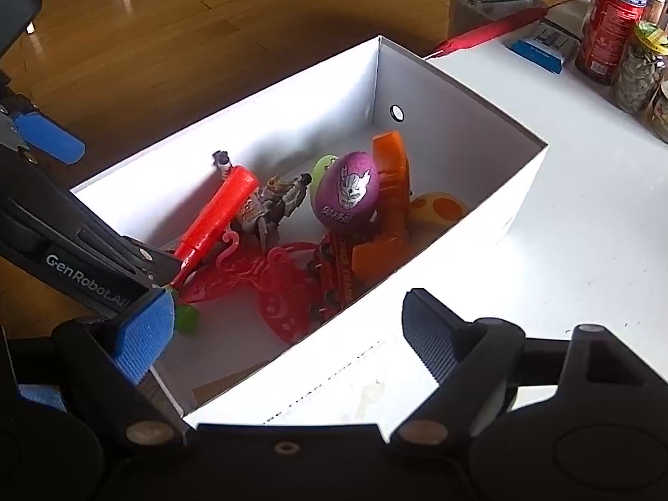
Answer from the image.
If the purple egg at (345, 202) slid into the red toy at (241, 183), which way would the red toy at (241, 183) get knocked from the camera's view, left or right?
left

Which direction, left or right, should a viewer glance to move from the red toy at (241, 183) over to the orange toy at (376, 258) in this picture?
right

In a 1x2 grid whose cells are indexed by decreasing x, which cell contains the white box at (465, 149), column 1 or column 0?
column 0

If you faced the camera, which of your ears, right or left, would be farther from the white box at (465, 149)?
right

